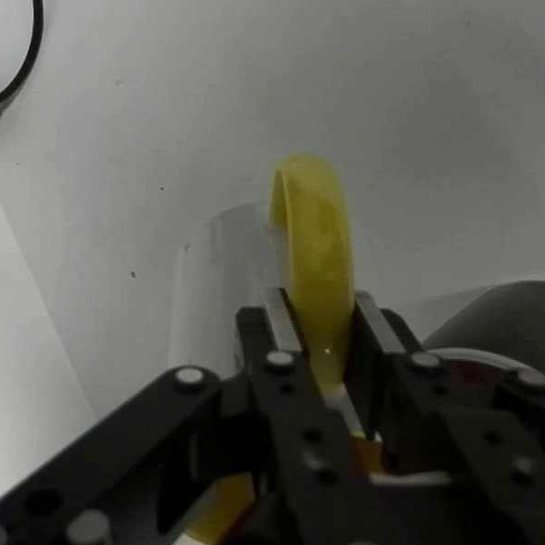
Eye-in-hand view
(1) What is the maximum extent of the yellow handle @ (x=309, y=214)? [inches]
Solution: roughly 2.4 inches
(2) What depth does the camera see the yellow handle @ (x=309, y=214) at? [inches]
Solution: roughly 6.4 inches
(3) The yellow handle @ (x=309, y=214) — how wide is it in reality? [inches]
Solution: roughly 0.6 inches
